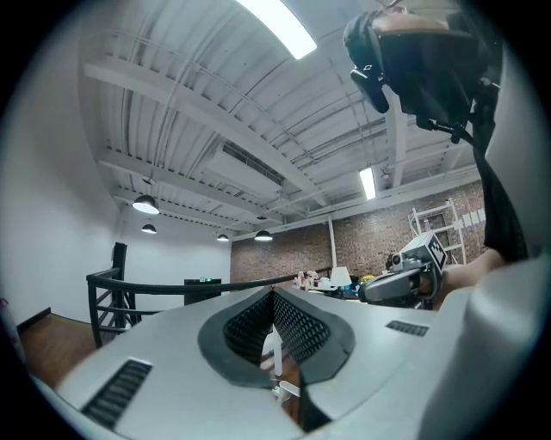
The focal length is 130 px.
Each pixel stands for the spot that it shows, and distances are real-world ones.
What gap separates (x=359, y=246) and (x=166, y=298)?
6.955 m

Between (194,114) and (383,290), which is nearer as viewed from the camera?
(383,290)

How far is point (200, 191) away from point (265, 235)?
2165 mm

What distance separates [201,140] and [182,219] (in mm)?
4644

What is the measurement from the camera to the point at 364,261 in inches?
121.47

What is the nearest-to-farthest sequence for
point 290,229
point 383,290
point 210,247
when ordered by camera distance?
1. point 383,290
2. point 290,229
3. point 210,247

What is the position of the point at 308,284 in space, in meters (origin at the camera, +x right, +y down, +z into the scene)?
(0.525, 1.022, 1.835)

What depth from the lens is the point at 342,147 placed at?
2.006 m

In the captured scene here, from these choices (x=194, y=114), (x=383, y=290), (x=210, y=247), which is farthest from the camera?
(x=210, y=247)

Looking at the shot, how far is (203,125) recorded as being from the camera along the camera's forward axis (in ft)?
5.030

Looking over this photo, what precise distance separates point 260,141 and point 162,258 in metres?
5.612

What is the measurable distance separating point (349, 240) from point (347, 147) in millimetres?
2638

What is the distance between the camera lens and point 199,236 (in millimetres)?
5618

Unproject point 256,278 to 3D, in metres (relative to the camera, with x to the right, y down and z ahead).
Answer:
(-0.818, 2.704, 5.472)

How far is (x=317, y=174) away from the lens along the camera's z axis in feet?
9.041

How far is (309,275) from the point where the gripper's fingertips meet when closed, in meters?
2.382

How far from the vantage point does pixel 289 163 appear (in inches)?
91.75

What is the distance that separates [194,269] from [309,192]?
5.714 meters

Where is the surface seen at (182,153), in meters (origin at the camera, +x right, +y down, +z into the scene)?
(-1.691, -1.197, 1.967)

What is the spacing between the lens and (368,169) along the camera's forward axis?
1653 mm

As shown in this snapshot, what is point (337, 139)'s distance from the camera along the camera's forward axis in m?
1.854

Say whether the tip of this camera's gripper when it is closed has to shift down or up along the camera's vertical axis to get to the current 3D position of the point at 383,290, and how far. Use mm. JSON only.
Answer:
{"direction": "down", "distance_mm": 76}

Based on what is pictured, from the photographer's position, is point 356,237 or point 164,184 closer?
point 164,184

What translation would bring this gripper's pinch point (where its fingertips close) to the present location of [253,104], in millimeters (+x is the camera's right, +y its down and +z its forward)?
(-269, -1478, 1198)

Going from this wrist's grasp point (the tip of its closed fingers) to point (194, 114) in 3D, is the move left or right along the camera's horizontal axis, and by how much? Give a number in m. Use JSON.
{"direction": "left", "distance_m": 0.917}

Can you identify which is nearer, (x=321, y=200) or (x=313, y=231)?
(x=321, y=200)

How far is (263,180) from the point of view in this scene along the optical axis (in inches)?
96.97
